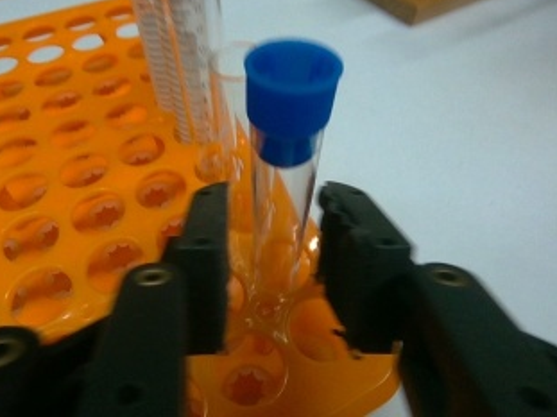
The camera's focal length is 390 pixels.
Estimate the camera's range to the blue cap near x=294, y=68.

6.0 centimetres, roughly.

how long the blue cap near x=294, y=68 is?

Roughly 2.0 centimetres.

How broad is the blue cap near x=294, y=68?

roughly 1.3 centimetres

